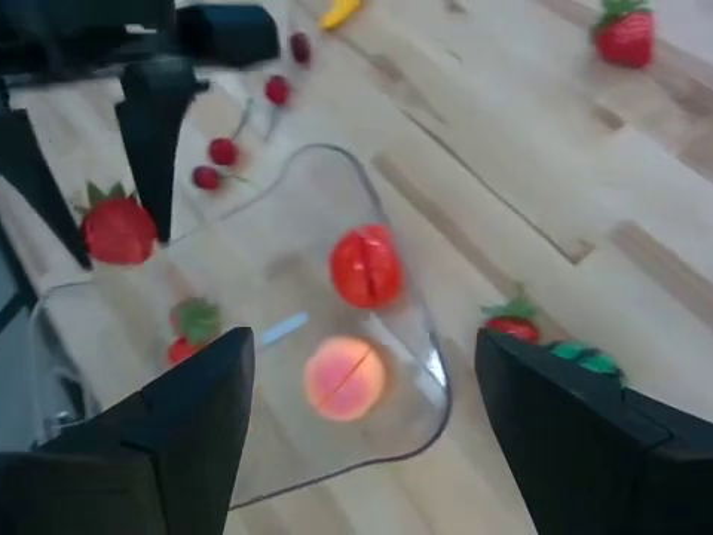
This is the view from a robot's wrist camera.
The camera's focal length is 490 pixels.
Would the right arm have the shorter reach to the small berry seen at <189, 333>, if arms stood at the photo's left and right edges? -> no
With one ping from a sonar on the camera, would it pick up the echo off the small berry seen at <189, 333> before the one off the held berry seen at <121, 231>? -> no
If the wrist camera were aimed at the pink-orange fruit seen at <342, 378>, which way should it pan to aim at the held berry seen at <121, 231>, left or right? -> left
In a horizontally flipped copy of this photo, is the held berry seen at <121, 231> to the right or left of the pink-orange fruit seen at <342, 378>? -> right
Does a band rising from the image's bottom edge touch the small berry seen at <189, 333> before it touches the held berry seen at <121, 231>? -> yes
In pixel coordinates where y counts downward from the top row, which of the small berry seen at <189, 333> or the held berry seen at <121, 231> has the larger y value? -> the small berry
